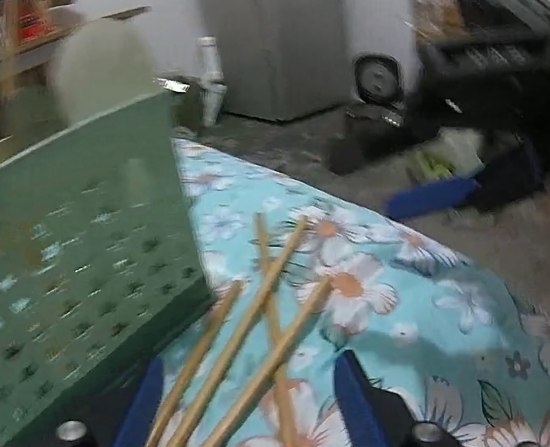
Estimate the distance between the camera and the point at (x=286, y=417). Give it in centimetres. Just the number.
15.9
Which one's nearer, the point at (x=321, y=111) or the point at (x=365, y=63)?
point at (x=365, y=63)
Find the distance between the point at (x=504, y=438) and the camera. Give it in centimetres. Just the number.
13.6
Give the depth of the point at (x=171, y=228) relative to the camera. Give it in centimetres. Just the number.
19.8
